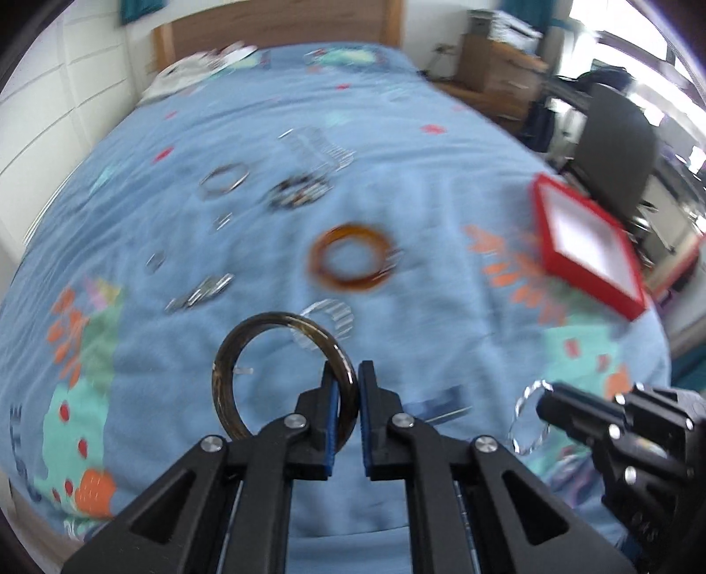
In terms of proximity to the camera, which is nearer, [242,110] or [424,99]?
[242,110]

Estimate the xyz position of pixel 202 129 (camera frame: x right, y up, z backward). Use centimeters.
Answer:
(-31.0, 35.3, -42.9)

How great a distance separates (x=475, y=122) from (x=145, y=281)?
771mm

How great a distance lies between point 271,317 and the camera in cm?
12.2

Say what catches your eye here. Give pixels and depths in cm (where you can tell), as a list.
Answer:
- dark beaded bracelet (298, 191)
- clear ribbed bracelet (328, 318)
- amber bangle (350, 262)
- blue bedspread (247, 132): 40.5 cm
- thin metal bangle (225, 178)
- clear hair comb (321, 146)

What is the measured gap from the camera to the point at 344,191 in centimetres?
30.0

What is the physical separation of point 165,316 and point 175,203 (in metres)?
0.173

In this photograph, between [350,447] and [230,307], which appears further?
[230,307]

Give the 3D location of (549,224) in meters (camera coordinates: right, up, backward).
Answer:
(0.243, 0.088, -0.254)

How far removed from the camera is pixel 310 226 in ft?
0.878

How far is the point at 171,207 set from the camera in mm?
287

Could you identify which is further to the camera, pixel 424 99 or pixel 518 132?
pixel 518 132

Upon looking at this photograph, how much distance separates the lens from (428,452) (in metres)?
0.062

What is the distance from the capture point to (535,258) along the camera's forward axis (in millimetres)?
268

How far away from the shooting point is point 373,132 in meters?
0.417

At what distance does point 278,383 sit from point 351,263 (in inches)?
4.83

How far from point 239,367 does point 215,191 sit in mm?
239

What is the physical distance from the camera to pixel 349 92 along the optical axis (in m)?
0.590
